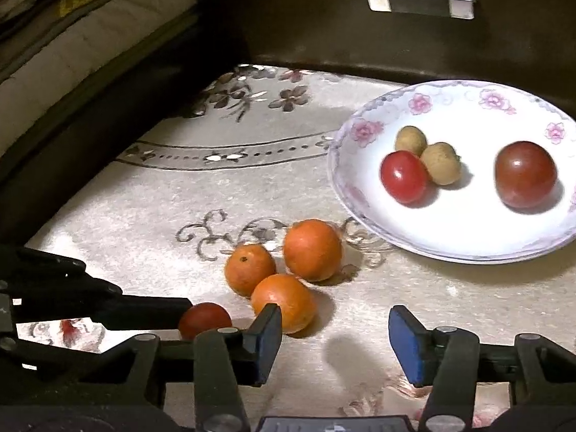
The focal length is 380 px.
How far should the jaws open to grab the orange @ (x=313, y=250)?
about 0.033 m

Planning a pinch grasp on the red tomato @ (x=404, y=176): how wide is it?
about 0.027 m

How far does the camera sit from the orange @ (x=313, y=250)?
about 0.200 m

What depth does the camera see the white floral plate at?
about 0.221 m

